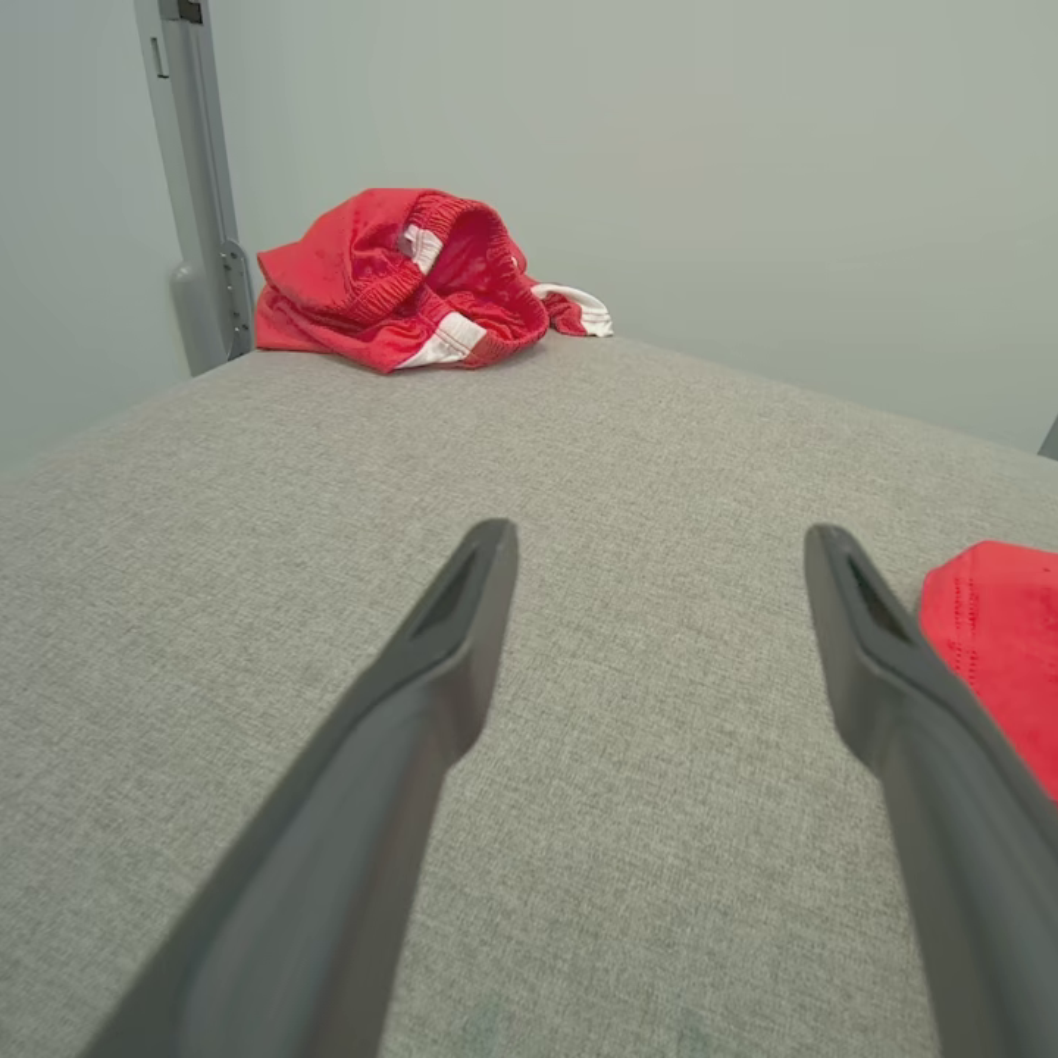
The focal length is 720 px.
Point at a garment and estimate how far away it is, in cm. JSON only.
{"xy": [400, 288], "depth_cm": 40.2}
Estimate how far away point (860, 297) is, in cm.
70.1
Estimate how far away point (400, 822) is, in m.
0.07
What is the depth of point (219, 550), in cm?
26.6
